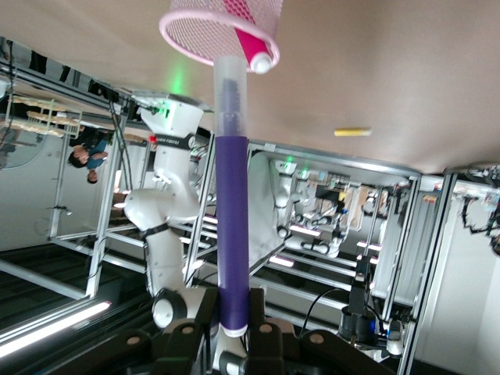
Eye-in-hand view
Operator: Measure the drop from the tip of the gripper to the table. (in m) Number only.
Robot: 0.253
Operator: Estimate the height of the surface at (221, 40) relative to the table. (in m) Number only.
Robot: 0.078
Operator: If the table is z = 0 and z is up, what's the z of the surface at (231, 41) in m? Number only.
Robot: 0.076
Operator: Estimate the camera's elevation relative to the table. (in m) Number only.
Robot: 0.182
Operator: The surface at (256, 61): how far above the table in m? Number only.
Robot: 0.110
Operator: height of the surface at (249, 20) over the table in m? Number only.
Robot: 0.089
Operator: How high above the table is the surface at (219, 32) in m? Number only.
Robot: 0.073
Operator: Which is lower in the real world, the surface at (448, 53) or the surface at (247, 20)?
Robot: surface at (448, 53)
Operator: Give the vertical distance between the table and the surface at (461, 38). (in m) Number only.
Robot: 0.000
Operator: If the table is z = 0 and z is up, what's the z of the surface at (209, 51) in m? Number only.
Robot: 0.086
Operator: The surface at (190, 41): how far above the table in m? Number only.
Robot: 0.086
